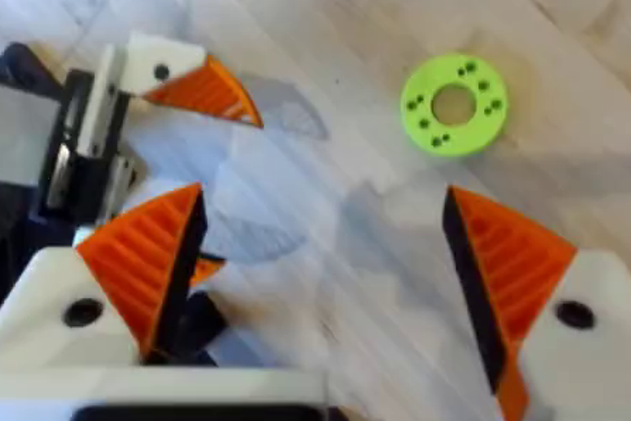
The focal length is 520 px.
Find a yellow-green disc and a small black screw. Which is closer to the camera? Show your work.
Yellow-green disc: pixel (465, 71), depth ~ 43.5 cm
Small black screw: pixel (85, 311), depth ~ 16.3 cm
Depths: 16.3 < 43.5
Answer: small black screw
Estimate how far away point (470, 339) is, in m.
0.463
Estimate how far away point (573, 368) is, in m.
0.113
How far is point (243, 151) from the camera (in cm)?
50.3
